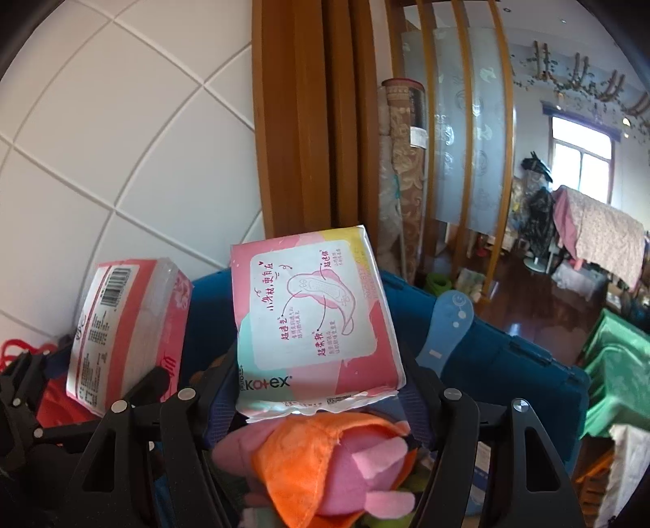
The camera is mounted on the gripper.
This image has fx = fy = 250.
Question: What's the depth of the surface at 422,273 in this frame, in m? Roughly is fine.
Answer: 1.34 metres

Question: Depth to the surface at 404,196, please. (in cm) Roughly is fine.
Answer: 104 centimetres

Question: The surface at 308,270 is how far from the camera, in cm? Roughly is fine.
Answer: 11 centimetres

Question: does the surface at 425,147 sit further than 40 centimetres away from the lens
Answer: Yes

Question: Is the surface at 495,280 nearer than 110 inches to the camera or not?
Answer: Yes

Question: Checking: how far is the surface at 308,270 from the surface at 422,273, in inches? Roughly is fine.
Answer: 54 inches

